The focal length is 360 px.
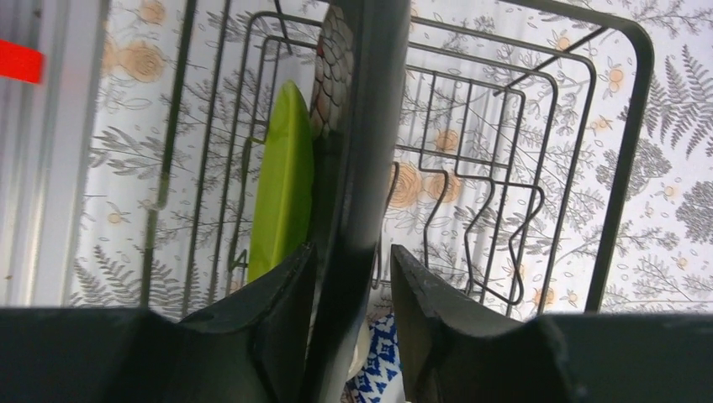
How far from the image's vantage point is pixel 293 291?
0.095m

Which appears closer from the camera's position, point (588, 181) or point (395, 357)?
point (395, 357)

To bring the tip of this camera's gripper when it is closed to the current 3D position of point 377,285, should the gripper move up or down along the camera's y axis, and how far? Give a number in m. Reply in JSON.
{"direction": "down", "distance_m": 0.051}

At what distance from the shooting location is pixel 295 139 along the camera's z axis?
0.156m

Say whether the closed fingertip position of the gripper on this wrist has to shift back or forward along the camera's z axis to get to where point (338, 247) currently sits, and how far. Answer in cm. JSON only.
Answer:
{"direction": "back", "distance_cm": 3.5}

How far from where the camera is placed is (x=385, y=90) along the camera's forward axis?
0.110 meters

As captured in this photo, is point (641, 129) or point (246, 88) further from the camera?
point (641, 129)

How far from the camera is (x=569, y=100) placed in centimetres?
31.7

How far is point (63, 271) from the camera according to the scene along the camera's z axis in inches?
11.71

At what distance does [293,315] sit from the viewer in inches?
3.74

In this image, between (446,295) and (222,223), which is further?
(222,223)

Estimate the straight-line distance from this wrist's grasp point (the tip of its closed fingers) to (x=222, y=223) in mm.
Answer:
182

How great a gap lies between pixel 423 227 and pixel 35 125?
0.330 m

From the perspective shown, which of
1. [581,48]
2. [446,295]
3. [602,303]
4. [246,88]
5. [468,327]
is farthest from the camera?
[602,303]

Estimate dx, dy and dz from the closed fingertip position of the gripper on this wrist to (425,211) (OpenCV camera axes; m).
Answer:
(0.060, -0.013, 0.164)

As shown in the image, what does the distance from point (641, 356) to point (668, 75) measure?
412 millimetres

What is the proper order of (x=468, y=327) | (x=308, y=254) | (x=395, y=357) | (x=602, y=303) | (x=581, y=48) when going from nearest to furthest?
1. (x=468, y=327)
2. (x=308, y=254)
3. (x=395, y=357)
4. (x=581, y=48)
5. (x=602, y=303)

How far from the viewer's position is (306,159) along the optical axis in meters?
0.161

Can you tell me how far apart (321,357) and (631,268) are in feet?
1.162

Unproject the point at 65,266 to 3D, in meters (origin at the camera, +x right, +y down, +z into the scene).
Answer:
(-0.244, 0.051, 0.297)

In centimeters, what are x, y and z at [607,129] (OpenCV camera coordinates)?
(22.6, -6.9, 32.4)

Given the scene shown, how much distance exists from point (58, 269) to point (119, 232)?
0.068 meters

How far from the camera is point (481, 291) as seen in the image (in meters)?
0.326

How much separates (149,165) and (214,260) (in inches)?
3.60

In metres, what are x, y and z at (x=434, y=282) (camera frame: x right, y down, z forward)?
(0.021, 0.021, 0.099)

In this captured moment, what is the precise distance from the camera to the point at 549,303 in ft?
1.104
